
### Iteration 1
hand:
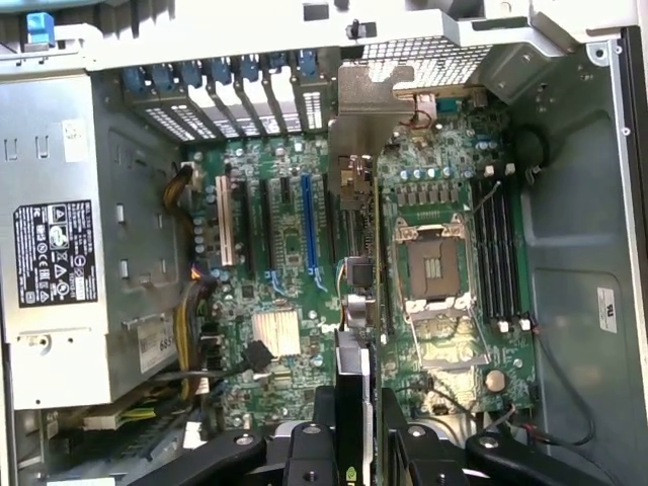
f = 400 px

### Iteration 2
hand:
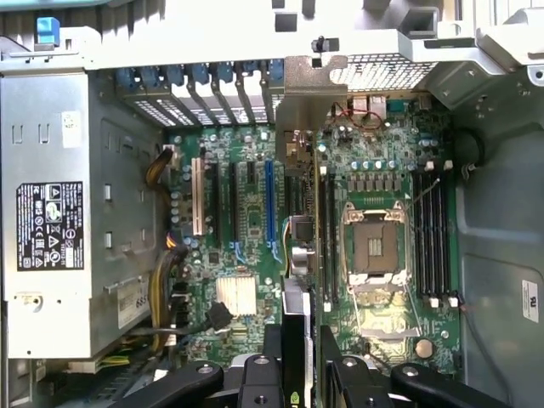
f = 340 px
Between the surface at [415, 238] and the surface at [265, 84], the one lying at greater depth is the surface at [415, 238].
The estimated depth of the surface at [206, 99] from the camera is 30.1 cm.
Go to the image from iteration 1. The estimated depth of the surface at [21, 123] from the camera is 24.9 cm.
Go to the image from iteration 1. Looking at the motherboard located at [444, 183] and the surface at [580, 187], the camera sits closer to the surface at [580, 187].
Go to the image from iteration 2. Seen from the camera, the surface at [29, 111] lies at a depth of 24.3 cm.
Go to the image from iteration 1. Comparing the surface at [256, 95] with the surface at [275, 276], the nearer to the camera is the surface at [256, 95].
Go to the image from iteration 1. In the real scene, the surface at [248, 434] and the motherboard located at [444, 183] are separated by 33.9 cm, point to point.
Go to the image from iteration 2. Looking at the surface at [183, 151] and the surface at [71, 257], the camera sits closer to the surface at [71, 257].
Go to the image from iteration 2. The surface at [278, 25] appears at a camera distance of 37.7 cm.
